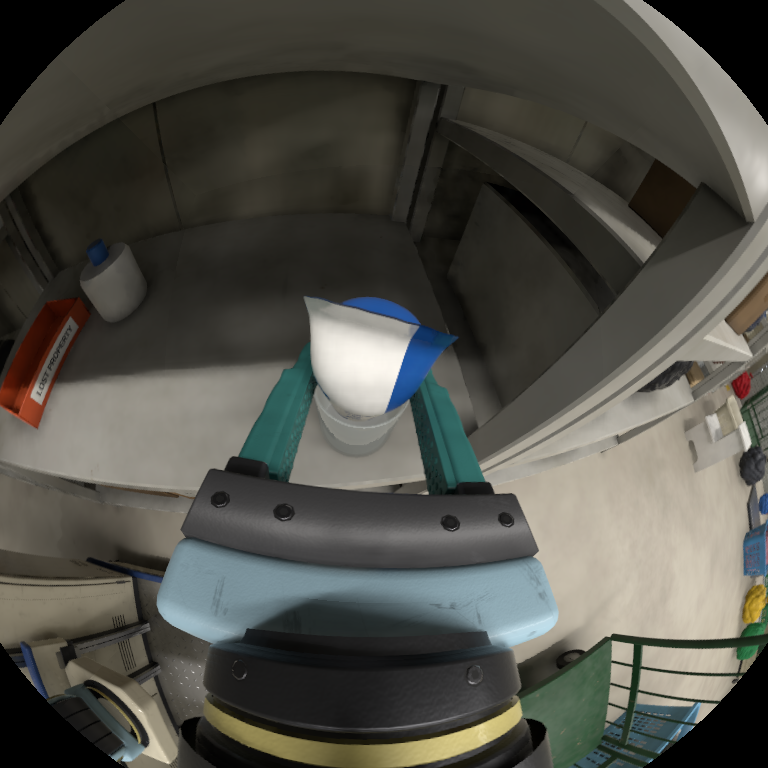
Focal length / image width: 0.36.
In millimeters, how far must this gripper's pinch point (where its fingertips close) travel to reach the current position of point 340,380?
62

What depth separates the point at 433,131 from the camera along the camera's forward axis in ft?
1.179

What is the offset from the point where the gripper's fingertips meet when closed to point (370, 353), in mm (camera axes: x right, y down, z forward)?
(6, 3, -64)

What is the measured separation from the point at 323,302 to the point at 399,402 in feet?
0.166

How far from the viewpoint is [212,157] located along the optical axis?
350 mm

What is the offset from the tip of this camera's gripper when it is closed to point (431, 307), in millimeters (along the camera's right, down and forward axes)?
(83, -102, 241)

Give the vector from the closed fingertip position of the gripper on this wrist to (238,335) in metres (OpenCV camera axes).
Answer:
(-0.182, -0.050, 0.165)

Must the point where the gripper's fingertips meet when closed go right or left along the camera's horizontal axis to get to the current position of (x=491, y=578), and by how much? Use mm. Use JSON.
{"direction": "right", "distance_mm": 33}

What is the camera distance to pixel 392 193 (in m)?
0.519

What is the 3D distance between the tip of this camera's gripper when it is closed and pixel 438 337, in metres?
0.082

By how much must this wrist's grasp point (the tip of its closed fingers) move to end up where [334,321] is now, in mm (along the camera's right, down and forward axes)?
(-7, -8, -70)

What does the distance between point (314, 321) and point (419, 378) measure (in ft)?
0.151

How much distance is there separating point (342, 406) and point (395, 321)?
44 mm

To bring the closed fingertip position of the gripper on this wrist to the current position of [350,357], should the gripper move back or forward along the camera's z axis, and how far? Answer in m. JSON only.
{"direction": "back", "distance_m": 0.063}

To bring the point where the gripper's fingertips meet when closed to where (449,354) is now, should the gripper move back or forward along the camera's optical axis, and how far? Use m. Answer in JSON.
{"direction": "forward", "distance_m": 0.200}

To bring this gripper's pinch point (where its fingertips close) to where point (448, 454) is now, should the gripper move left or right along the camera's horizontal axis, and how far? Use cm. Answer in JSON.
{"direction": "right", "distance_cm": 3.3}

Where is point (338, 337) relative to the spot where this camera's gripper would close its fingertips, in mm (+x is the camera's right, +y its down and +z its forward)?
(-6, -3, -66)

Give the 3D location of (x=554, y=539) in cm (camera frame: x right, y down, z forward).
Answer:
(64.6, 58.9, 80.5)

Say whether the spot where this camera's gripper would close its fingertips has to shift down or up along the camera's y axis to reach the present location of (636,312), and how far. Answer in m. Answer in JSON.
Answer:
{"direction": "up", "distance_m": 0.021}

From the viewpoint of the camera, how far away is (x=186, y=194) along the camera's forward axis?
39.8 centimetres
